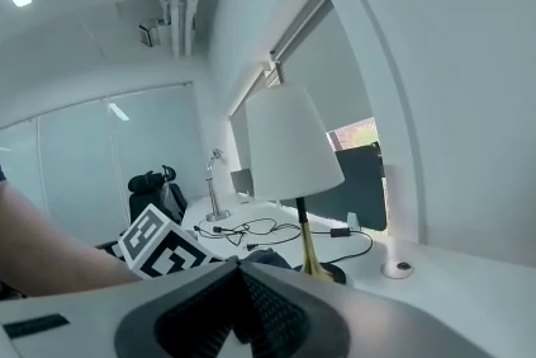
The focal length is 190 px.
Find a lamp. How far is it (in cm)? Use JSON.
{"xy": [290, 145], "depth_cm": 27.0}
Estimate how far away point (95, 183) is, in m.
2.091
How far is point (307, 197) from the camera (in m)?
0.786
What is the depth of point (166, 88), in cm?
239.4
